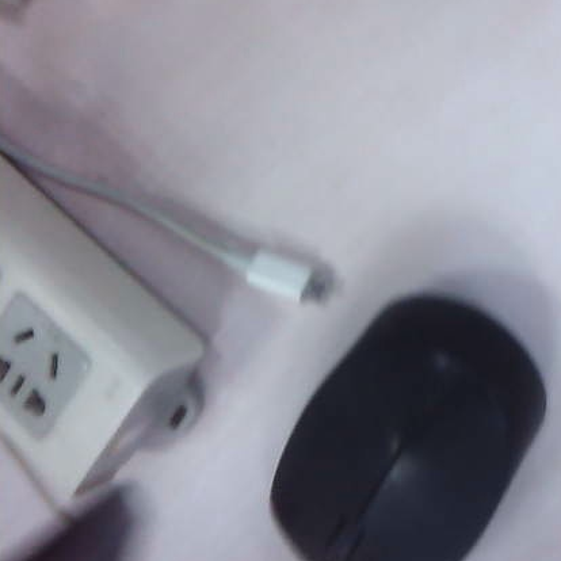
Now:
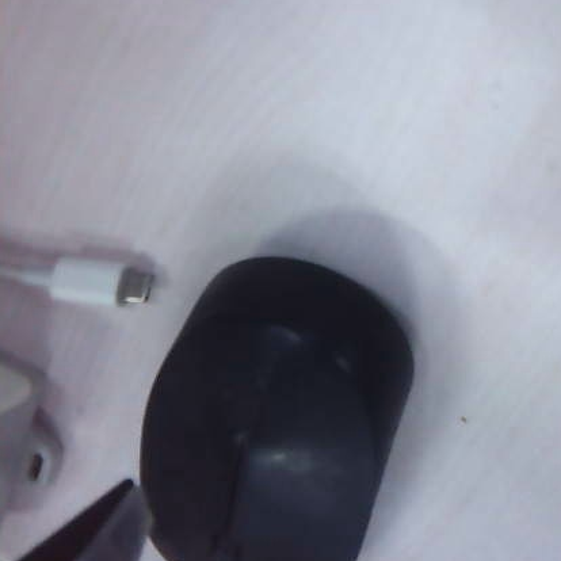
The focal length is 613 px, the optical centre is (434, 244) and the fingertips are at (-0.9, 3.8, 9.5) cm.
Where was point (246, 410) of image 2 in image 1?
[404, 416]
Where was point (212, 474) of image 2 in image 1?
[359, 466]
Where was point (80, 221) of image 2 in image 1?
[283, 223]
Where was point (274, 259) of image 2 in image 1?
[447, 298]
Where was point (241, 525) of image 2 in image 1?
[372, 517]
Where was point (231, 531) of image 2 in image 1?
[360, 520]
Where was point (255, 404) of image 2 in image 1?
[415, 415]
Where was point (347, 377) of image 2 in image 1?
[494, 411]
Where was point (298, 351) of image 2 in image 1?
[458, 378]
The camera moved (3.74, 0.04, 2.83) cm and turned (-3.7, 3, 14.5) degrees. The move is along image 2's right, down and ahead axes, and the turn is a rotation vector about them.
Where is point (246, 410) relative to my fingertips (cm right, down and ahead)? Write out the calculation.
Same point in image 1: (404, 416)
Lens distortion: small
Corrected for the turn = (404, 416) rotated by (3.7, -3, -14.5) degrees = (411, 381)
Parallax in x = 411 − 246 = 165 px
Pixels from centre = 411 − 434 = -23 px
Depth = (focal length × move right − pixels from centre × move ahead) / parallax = (613 × 3.74 − (-23) × 2.83) / 165 = (2292.62 − (-65.09)) / 165 = 2357.71 / 165 = 14.3 cm
Right of the camera = (x − centre x) × depth / focal length = (246 − 434) × 14.3 / 613 = -4.4 cm
Down from the camera = (y − centre y) × depth / focal length = (410 − 244) × 14.3 / 613 = 3.9 cm
From the fingertips = (right, down, depth) − fingertips = (-4.4, 3.9, 14.3) − (-0.9, 3.8, 9.5) = (-3.5, 0.1, 4.8) cm
Between the fingers? no
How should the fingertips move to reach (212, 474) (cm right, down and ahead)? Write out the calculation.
Same point in image 1: (359, 466)
Lens distortion: small
Corrected for the turn = (359, 466) rotated by (3.7, -3, -14.5) degrees = (381, 439)
Parallax in x = 381 − 212 = 169 px
Pixels from centre = 381 − 434 = -53 px
Depth = (focal length × move right − pixels from centre × move ahead) / parallax = (613 × 3.74 − (-53) × 2.83) / 169 = (2292.62 − (-149.99)) / 169 = 2442.61 / 169 = 14.5 cm
Right of the camera = (x − centre x) × depth / focal length = (212 − 434) × 14.5 / 613 = -5.3 cm
Down from the camera = (y − centre y) × depth / focal length = (474 − 244) × 14.5 / 613 = 5.4 cm
From the fingertips = (right, down, depth) − fingertips = (-5.3, 5.4, 14.5) − (-0.9, 3.8, 9.5) = (-4.4, 1.6, 5.0) cm
Between the fingers? no
